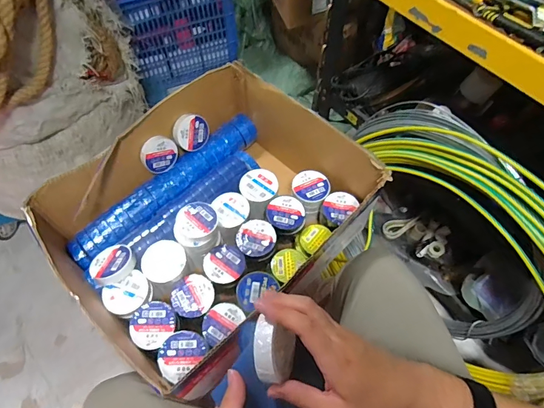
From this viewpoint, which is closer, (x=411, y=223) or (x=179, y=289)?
(x=179, y=289)

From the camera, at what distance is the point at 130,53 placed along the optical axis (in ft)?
3.18

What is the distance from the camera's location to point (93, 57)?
84.4cm

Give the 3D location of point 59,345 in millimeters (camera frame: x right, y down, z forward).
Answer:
(-597, 396, 1038)

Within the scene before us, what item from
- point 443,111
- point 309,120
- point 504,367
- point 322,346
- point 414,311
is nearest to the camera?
point 322,346

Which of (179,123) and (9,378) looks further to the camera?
(9,378)

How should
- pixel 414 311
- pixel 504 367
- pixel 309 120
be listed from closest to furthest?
1. pixel 414 311
2. pixel 309 120
3. pixel 504 367

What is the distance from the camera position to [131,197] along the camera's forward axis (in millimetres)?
670

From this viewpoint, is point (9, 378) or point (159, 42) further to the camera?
point (159, 42)

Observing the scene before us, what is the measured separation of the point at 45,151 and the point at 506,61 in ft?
3.05

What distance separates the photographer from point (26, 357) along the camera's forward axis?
102.5cm

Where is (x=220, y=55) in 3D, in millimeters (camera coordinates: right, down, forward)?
(-198, -568, 1429)

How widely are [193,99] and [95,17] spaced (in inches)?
14.03

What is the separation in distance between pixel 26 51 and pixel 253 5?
1052 millimetres

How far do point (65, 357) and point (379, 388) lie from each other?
3.290 feet

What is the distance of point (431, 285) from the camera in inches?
40.44

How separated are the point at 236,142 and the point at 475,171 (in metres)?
0.44

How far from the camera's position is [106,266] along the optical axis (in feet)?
1.87

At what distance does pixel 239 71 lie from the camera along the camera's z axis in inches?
26.73

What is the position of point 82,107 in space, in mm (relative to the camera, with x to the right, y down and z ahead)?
(-449, -229, 873)

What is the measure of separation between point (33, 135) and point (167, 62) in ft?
2.32

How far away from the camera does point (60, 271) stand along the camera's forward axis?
497 mm

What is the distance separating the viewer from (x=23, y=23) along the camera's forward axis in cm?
68.0
